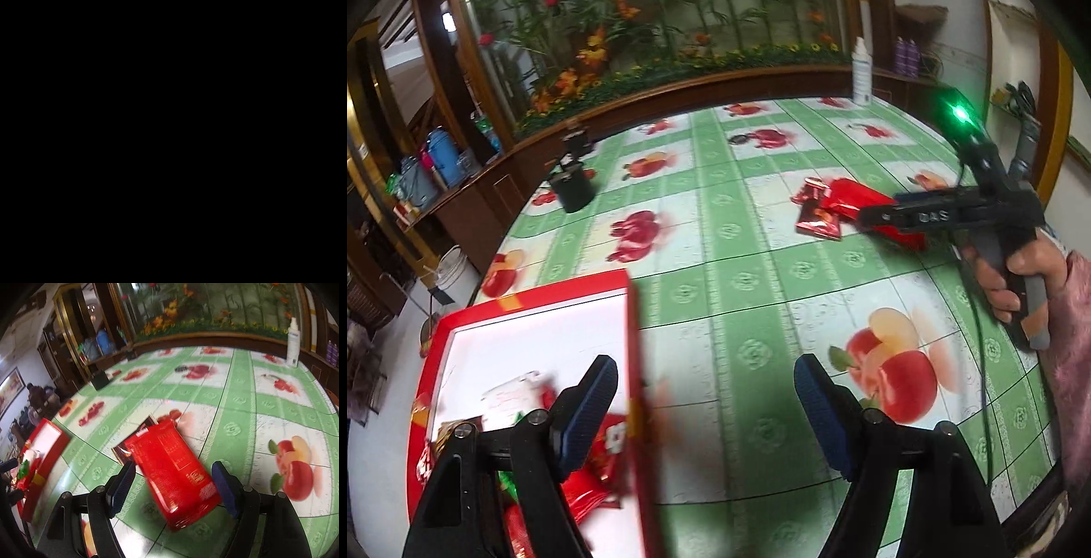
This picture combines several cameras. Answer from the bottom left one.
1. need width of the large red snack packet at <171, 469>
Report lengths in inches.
My estimate is 2.1 in.
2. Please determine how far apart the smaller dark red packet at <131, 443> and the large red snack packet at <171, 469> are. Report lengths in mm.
57 mm
